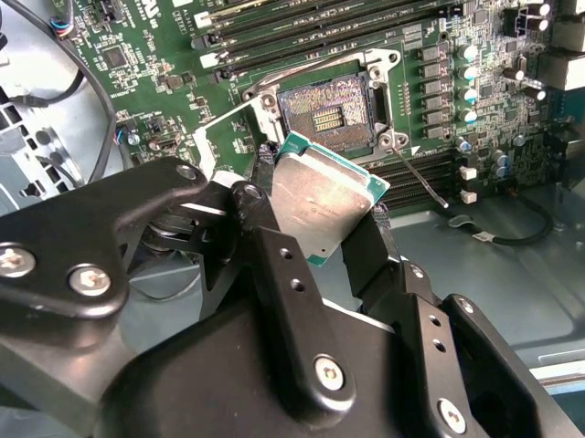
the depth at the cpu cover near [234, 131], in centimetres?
25.1
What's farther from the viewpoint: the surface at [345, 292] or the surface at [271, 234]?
surface at [345, 292]
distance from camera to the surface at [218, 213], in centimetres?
11.1
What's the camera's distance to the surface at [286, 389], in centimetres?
6.2
